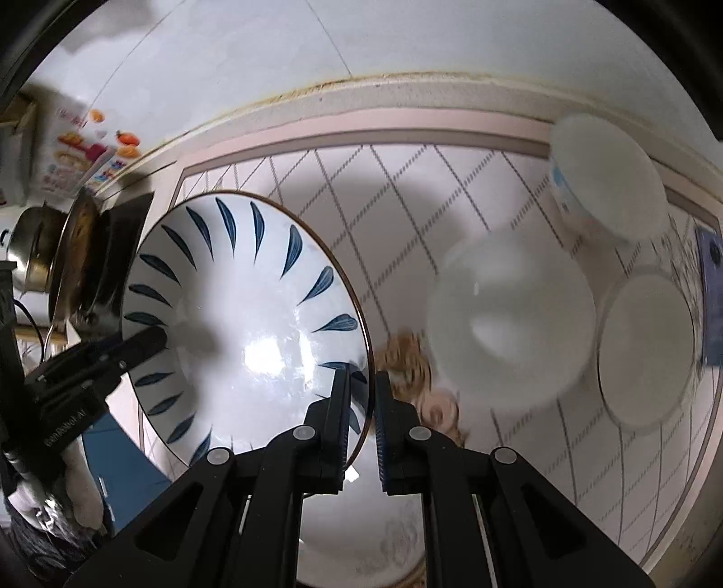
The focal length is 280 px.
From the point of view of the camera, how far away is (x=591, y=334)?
17.5 cm

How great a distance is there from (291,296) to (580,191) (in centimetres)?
20.5

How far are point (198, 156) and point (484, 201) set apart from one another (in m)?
0.45

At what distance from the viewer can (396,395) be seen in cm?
22.7

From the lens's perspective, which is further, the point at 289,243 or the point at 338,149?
the point at 338,149

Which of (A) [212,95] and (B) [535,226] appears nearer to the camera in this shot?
(B) [535,226]

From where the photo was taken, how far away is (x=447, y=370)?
0.708 ft

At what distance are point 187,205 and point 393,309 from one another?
0.18 m

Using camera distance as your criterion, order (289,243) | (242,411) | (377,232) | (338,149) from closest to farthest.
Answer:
(289,243)
(242,411)
(377,232)
(338,149)

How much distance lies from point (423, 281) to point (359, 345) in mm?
131

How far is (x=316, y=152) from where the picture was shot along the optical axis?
0.28 meters

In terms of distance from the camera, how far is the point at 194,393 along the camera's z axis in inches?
6.23

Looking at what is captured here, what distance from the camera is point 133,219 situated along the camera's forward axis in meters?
0.44

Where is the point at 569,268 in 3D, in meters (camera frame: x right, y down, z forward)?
(0.179, -0.033, 0.188)

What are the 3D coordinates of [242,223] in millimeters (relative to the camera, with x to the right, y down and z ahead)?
(-59, -42, 128)

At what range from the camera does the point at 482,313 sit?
21.1cm

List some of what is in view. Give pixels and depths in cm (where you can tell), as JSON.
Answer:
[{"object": "plain white bowl", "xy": [510, 316], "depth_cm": 20.3}, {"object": "white plate", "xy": [361, 543], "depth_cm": 21.6}, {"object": "tilted white bowl", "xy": [606, 177]}, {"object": "small white dish", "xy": [646, 353]}]

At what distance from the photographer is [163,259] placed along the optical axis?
0.470 feet
